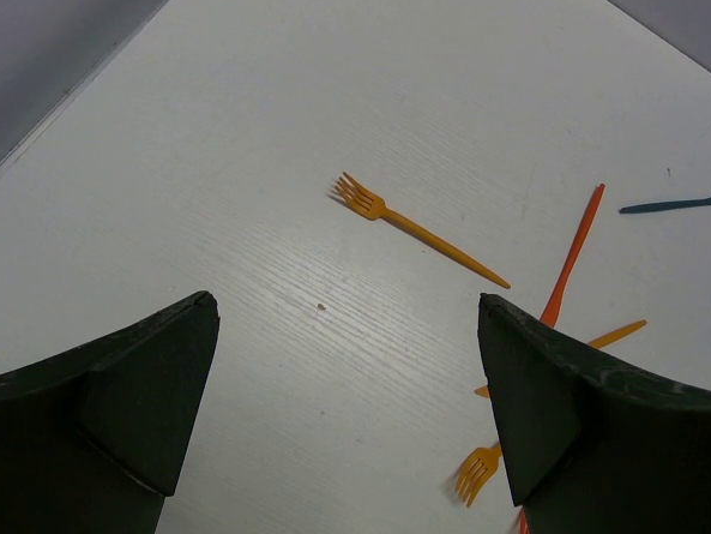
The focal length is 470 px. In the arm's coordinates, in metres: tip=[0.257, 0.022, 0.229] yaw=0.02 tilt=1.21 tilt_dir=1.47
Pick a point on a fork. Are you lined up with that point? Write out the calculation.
Fork: at (480, 467)
Where the gripper would land, going straight down: (273, 359)
Error right in the image ≈ 0.164 m
Error up in the image ≈ -0.080 m
Image right, in the arm's axes = (cos(yaw), sin(yaw)) = (cos(0.02), sin(0.02)) = (1.000, 0.020)
Image up, in the arm's axes = (-sin(yaw), cos(yaw)) = (-0.020, 1.000)
Move = error right * image right + error up * image up = 0.164 * (1.000, 0.020) + (-0.080) * (-0.020, 1.000) = (0.166, -0.077) m
Target = tip + move = (0.257, 0.022) + (0.166, -0.077) = (0.423, -0.055) m
Distance to move = sqrt(0.166^2 + (-0.077)^2) = 0.183 m
Lined up (within 0.02 m)? 0.183 >= 0.02, so no
